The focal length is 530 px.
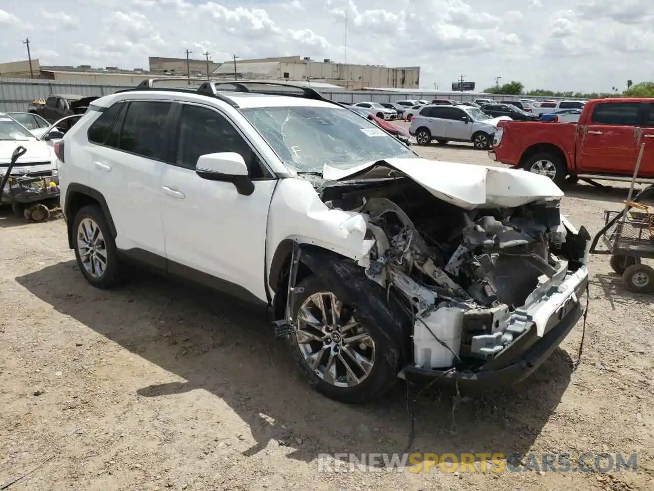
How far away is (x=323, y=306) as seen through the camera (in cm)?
338

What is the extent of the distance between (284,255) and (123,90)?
294cm

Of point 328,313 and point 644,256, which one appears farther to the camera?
point 644,256

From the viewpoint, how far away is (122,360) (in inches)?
161

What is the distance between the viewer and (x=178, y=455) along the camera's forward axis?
3021 mm

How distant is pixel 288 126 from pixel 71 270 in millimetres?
3442

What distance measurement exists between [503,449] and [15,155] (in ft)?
26.2

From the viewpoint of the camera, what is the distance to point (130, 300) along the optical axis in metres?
5.17

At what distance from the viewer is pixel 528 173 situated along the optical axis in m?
3.75

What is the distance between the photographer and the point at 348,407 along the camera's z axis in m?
3.41

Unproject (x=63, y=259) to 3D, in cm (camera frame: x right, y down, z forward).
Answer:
(-321, 17, 650)

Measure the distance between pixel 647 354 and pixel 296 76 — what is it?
66.2 metres

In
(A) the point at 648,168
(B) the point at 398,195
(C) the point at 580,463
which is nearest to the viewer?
(C) the point at 580,463

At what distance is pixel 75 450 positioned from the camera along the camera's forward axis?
307 cm

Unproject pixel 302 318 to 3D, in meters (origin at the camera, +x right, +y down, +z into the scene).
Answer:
(-0.16, 0.48, 3.50)

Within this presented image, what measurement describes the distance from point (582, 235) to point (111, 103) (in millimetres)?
4381

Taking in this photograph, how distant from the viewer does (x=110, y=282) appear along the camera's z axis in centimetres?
526

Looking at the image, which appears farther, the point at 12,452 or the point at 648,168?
the point at 648,168

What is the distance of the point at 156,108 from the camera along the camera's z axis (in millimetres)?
4641

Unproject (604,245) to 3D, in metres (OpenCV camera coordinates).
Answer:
(3.62, 0.00, 6.96)

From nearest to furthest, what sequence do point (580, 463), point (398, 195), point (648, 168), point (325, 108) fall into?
point (580, 463)
point (398, 195)
point (325, 108)
point (648, 168)

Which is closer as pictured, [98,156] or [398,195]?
[398,195]

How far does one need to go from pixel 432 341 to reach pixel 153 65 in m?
85.3
